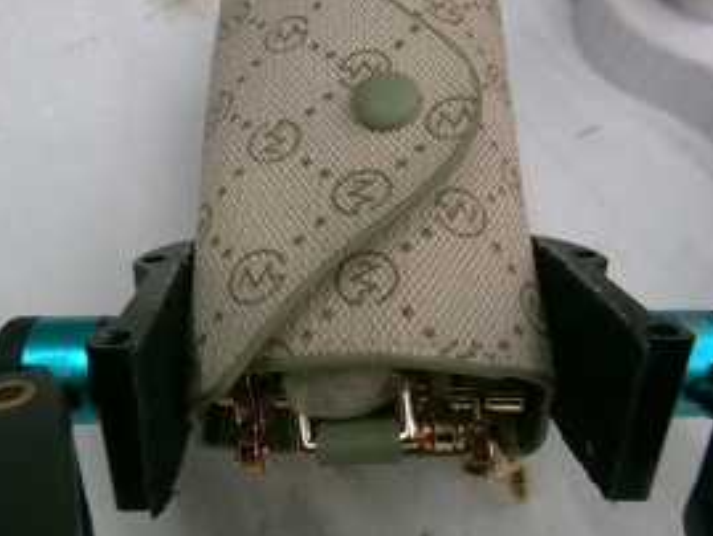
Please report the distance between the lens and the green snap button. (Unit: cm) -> 8.9 centimeters
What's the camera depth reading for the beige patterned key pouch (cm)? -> 8.6 centimeters
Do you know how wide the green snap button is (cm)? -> 1.1 centimeters
